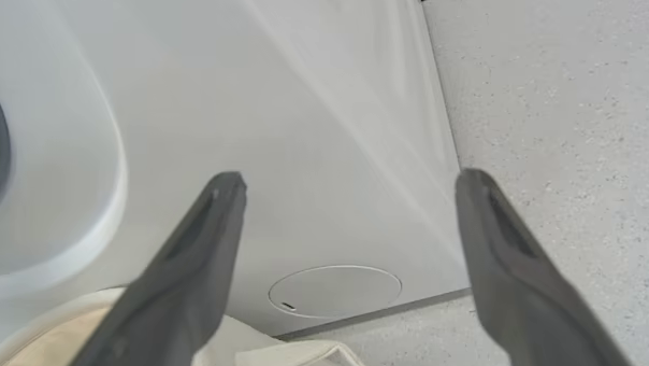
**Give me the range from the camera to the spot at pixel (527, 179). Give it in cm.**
About 51.6cm

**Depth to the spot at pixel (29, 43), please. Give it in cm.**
About 25.0cm

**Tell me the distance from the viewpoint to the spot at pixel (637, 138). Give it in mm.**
About 483mm

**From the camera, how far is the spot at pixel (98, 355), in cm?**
About 7.1cm

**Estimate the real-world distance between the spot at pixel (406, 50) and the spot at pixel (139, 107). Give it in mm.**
About 277mm

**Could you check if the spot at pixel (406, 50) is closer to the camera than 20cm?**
Nope

